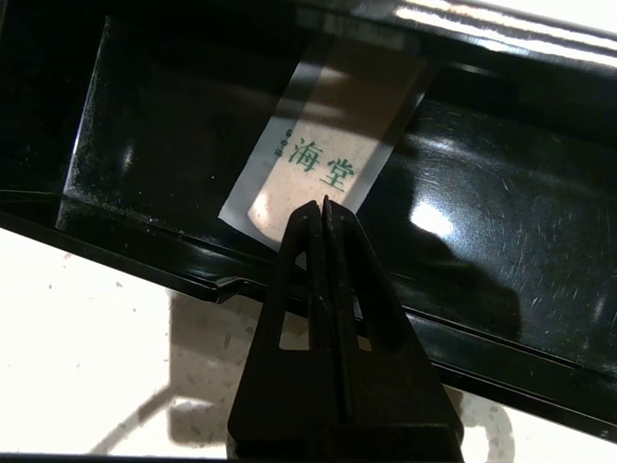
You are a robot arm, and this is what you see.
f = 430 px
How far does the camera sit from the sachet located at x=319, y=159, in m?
Estimated at 0.132 meters.
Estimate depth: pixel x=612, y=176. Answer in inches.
About 5.5 inches from the camera.
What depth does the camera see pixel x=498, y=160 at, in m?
I'd estimate 0.141 meters.
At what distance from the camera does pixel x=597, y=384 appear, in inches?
The depth is 5.6 inches.
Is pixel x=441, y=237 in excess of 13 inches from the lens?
no
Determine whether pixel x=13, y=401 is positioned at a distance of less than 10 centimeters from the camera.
no
